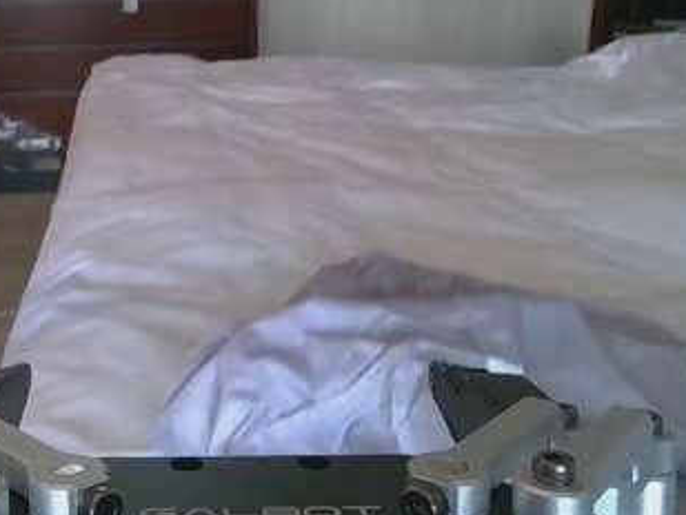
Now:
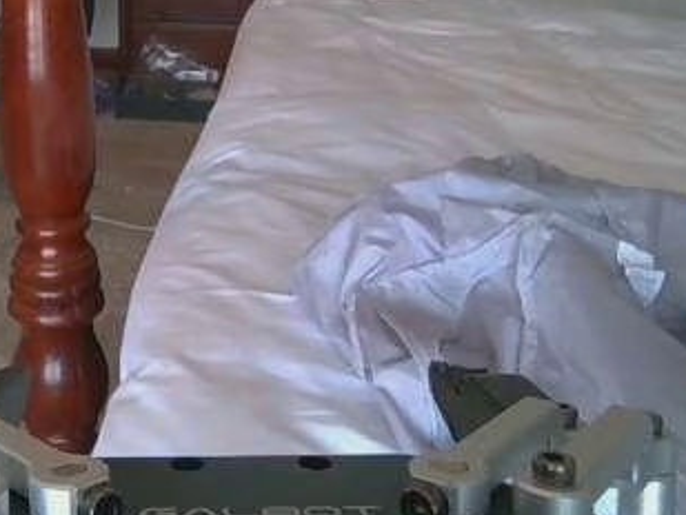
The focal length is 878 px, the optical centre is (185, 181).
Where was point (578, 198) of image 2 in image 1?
[440, 312]
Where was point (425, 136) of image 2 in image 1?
[276, 227]
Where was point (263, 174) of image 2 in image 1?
[113, 290]
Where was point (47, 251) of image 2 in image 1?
out of view
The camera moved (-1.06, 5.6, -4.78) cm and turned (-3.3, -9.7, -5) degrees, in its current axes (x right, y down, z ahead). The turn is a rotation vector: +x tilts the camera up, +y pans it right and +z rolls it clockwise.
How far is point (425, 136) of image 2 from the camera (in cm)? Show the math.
Match in image 1: (276, 227)
Lens distortion: small
Corrected for the turn = (276, 227) rotated by (3.3, 9.7, 5) degrees = (428, 192)
Parallax in y = 192 − 136 = 56 px
Pixels from centre = 192 − 181 = 11 px
Depth = (focal length × move down − pixels from centre × move ahead) / parallax = (878 × 5.6 − 11 × (-4.78)) / 56 = (4916.8 − (-52.58)) / 56 = 4969.38 / 56 = 88.7 cm
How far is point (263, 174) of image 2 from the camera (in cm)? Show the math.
Match in image 1: (113, 290)
Lens distortion: small
Corrected for the turn = (113, 290) rotated by (3.3, 9.7, 5) degrees = (255, 239)
Parallax in y = 239 − 174 = 65 px
Pixels from centre = 239 − 181 = 58 px
Depth = (focal length × move down − pixels from centre × move ahead) / parallax = (878 × 5.6 − 58 × (-4.78)) / 65 = (4916.8 − (-277.24)) / 65 = 5194.04 / 65 = 79.9 cm
